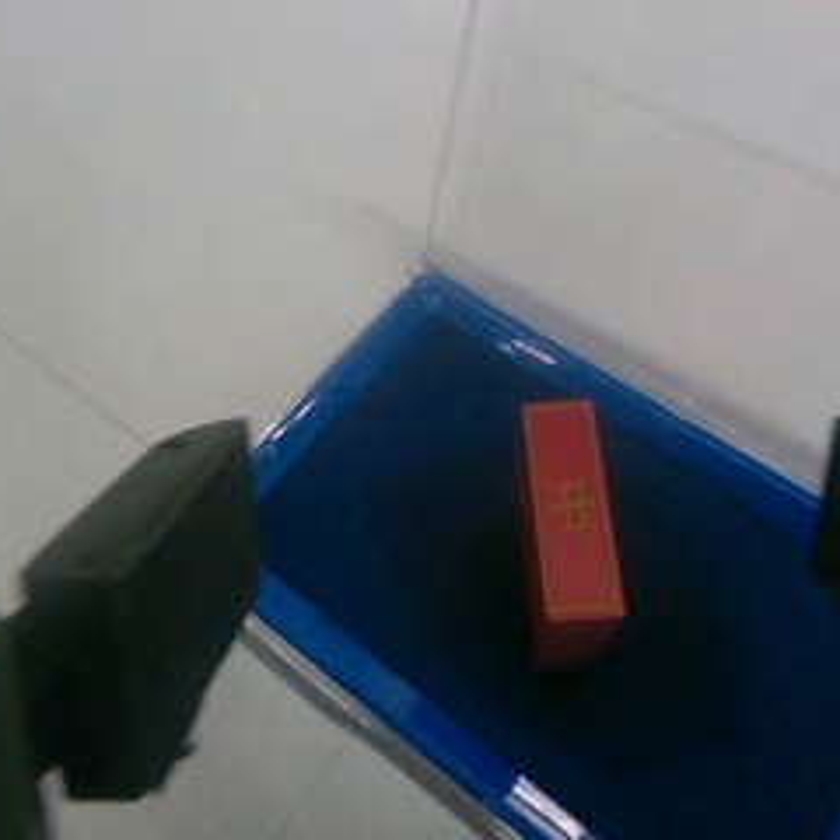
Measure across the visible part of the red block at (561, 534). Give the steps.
Actual span ≈ 1.2 cm
Opposite edges: (527, 537), (611, 530)
Span in pixels = √((611 - 527)² + (537 - 530)²) = 84 px
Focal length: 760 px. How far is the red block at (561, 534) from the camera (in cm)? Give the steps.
Depth = focal length × actual span / span in pixels = 760 × 1.2 / 84 = 10.9 cm
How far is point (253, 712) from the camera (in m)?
0.149
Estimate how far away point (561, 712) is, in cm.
13.3
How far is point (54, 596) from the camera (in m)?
0.062
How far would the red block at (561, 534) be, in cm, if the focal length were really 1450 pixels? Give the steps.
Depth = focal length × actual span / span in pixels = 1450 × 1.2 / 84 = 20.7 cm
